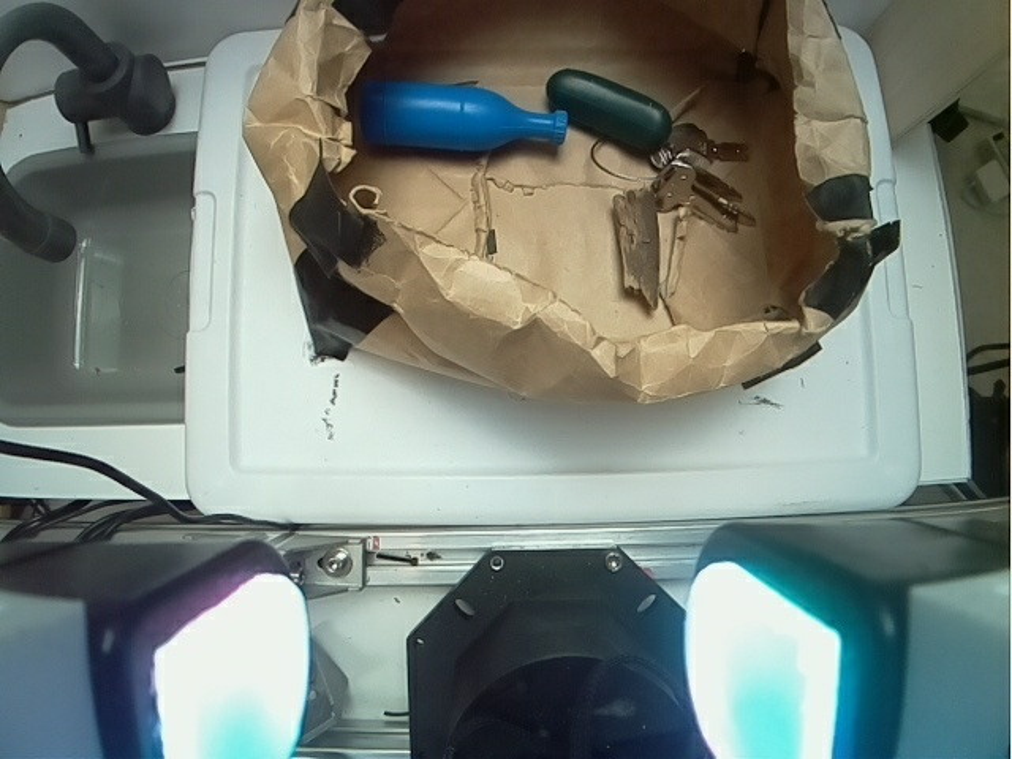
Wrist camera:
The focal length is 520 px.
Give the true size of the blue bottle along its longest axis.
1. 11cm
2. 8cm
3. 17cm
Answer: 1
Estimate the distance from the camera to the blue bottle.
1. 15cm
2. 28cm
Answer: 2
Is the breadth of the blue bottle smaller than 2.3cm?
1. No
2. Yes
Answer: 1
